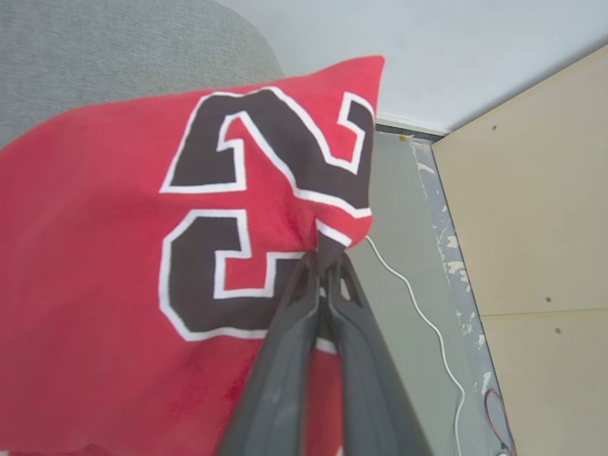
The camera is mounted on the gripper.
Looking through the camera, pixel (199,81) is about 296 mm away.
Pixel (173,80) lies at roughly 281 mm from the camera.
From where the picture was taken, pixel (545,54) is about 641 mm away.
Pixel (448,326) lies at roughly 735 mm from the camera.
